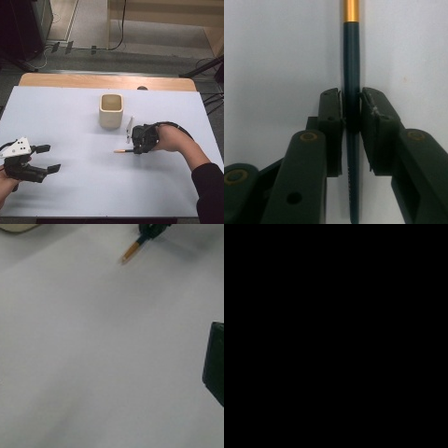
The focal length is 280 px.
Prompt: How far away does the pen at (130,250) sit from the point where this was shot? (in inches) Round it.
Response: 12

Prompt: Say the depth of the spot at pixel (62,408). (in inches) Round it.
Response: 7

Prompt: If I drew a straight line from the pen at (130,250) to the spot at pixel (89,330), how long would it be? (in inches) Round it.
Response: 5

